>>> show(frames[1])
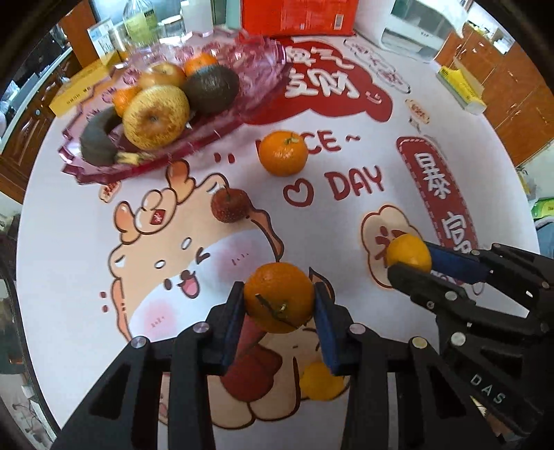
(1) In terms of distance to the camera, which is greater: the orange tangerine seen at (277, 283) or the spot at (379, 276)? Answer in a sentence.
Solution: Of the orange tangerine seen at (277, 283) and the spot at (379, 276), the one sitting further away is the spot at (379, 276).
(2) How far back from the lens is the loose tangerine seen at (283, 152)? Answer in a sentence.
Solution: From where the picture was taken, the loose tangerine seen at (283, 152) is about 173 mm away.
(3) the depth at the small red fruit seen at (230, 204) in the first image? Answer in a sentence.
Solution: The distance from the camera to the small red fruit seen at (230, 204) in the first image is 165 mm.
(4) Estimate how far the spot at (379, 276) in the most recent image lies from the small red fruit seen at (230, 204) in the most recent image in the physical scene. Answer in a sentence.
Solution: The distance from the small red fruit seen at (230, 204) in the most recent image to the spot at (379, 276) in the most recent image is 149 mm.
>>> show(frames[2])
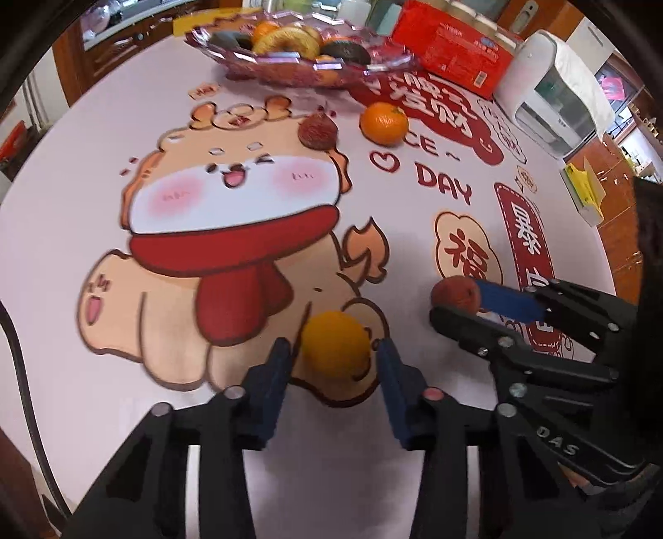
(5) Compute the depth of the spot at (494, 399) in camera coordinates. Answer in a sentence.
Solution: The estimated depth of the spot at (494, 399) from the camera is 153 mm.
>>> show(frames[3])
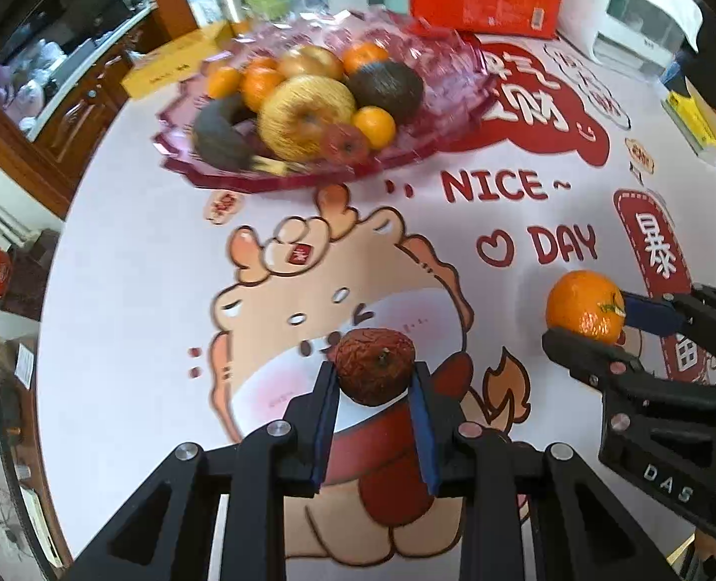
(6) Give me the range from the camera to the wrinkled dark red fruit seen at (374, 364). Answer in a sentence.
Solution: The estimated depth of the wrinkled dark red fruit seen at (374, 364) from the camera is 108 mm.
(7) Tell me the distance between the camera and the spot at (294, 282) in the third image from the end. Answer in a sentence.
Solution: Measured from the camera, the spot at (294, 282) in the third image from the end is 109 mm away.
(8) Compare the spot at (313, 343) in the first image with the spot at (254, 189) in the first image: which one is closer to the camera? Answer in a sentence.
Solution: Looking at the spot at (313, 343) in the first image and the spot at (254, 189) in the first image, the camera sits closer to the spot at (313, 343) in the first image.
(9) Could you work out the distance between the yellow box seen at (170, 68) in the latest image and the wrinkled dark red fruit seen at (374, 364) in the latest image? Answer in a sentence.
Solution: As the crow flies, the yellow box seen at (170, 68) in the latest image to the wrinkled dark red fruit seen at (374, 364) in the latest image is 520 mm.
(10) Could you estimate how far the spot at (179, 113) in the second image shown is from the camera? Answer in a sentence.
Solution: The camera's distance to the spot at (179, 113) in the second image shown comes out to 180 mm.
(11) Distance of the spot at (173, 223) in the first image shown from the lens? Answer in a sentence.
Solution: Looking through the camera, the spot at (173, 223) in the first image shown is about 183 mm away.
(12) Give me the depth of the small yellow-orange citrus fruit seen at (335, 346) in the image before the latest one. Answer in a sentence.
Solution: The distance between the lens and the small yellow-orange citrus fruit seen at (335, 346) in the image before the latest one is 115 mm.
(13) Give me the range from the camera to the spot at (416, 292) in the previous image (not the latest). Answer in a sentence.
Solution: In camera coordinates, the spot at (416, 292) in the previous image (not the latest) has a depth of 167 mm.
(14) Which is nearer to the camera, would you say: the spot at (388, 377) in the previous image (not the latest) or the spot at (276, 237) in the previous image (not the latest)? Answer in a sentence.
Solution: Between the spot at (388, 377) in the previous image (not the latest) and the spot at (276, 237) in the previous image (not the latest), the one that comes first in depth is the spot at (388, 377) in the previous image (not the latest).
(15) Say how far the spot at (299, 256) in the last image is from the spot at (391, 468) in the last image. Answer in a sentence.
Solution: The spot at (299, 256) in the last image and the spot at (391, 468) in the last image are 152 mm apart.
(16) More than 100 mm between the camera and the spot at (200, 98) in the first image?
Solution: yes
